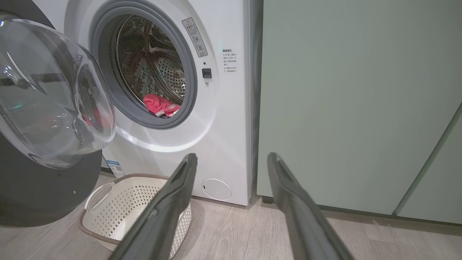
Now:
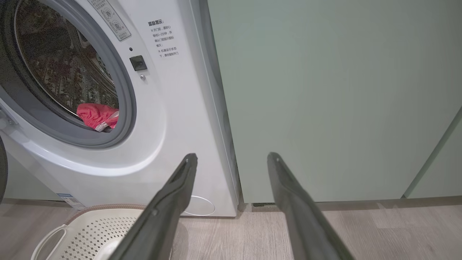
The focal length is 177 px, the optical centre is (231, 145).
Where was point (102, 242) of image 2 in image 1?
[134, 206]
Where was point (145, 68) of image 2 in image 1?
[210, 77]
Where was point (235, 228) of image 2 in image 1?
[245, 215]
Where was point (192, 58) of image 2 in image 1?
[245, 75]
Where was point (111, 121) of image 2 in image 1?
[168, 110]
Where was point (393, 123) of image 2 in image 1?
[384, 144]
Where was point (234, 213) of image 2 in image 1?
[246, 203]
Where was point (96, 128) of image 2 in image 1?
[156, 113]
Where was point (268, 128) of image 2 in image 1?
[287, 133]
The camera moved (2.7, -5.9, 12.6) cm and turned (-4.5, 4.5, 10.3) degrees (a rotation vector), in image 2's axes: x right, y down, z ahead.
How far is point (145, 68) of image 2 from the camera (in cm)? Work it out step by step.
Match in image 1: (210, 77)
Lens distortion: small
Without the rotation = (210, 77) rotated by (4.5, -4.5, -10.3) degrees = (181, 66)
Disparity in x = 181 - 145 = 36 px
Pixels from centre = 181 - 231 = -50 px
Depth = (focal length × move right - pixels from centre × move ahead) / disparity = (177 × 2.7 - (-50) × 12.6) / 36 = (477.9 - (-630)) / 36 = 1107.9 / 36 = 30.8 cm
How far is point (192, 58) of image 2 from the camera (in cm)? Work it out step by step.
Match in image 1: (245, 75)
Lens distortion: small
Without the rotation = (245, 75) rotated by (4.5, -4.5, -10.3) degrees = (217, 58)
Disparity in x = 217 - 192 = 25 px
Pixels from centre = 217 - 231 = -14 px
Depth = (focal length × move right - pixels from centre × move ahead) / disparity = (177 × 2.7 - (-14) × 12.6) / 25 = (477.9 - (-176.4)) / 25 = 654.3 / 25 = 26.2 cm
